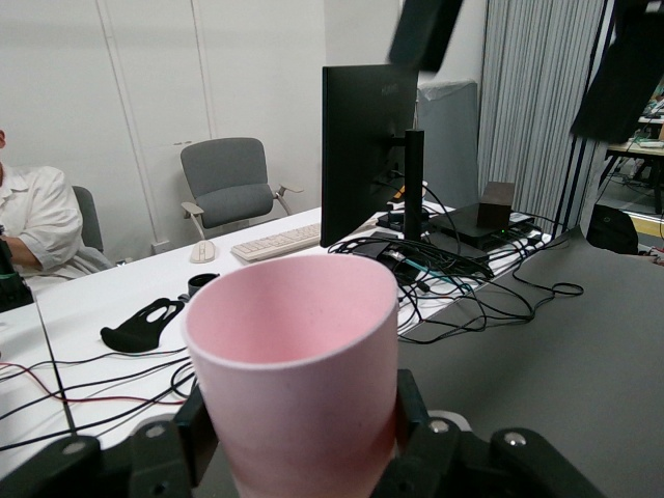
Point (48, 250) and the cup at (293, 377): which is further from the camera? Answer: point (48, 250)
Tell me the distance from the viewpoint to point (438, 17). (Unit: feet) Answer: roughly 0.8 feet
Can you tell how far point (483, 64) is from the camera (feet)? Answer: roughly 7.5 feet
how far apart point (108, 177) and the cup at (293, 377)
(Unit: feet) Answer: roughly 7.2 feet
